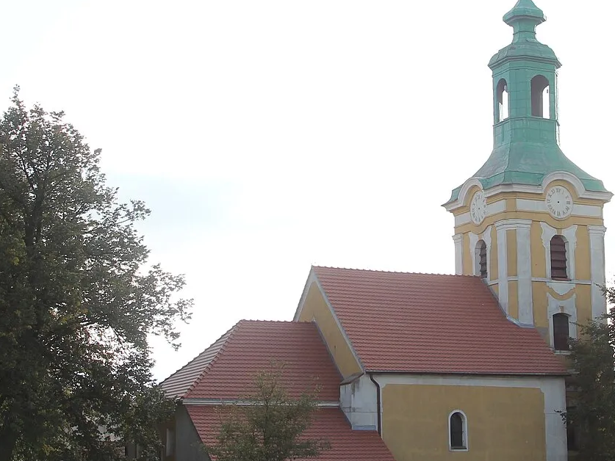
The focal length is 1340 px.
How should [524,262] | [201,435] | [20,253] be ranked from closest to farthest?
[20,253]
[201,435]
[524,262]

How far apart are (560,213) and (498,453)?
29.0 ft

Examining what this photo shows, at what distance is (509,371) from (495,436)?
2.02 metres

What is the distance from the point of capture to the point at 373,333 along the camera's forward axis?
4133cm

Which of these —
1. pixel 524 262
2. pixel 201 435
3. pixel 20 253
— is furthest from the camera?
pixel 524 262

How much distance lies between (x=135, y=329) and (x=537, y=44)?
1937 centimetres

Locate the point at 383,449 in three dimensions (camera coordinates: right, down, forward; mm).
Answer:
(2216, 6291, 38861)

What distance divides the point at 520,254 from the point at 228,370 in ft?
36.1

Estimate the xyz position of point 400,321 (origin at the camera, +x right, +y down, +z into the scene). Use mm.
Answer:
(2921, 2844, 42173)

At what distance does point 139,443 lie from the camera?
35.4 m

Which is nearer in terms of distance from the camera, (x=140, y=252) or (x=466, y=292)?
(x=140, y=252)

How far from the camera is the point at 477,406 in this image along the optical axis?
4126 centimetres

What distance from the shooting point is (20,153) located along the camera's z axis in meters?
33.4

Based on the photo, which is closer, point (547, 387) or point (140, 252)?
point (140, 252)

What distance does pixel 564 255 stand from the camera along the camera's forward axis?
45189 millimetres

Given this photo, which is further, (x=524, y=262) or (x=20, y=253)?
(x=524, y=262)

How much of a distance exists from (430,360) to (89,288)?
39.1 feet

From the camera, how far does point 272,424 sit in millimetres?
32530

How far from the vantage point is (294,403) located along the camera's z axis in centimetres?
3392

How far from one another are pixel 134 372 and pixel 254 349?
7074mm

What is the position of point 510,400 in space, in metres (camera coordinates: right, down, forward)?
(6.32, 5.29, 41.73)

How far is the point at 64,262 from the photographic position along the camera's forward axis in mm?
32487

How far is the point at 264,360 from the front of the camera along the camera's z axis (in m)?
41.0
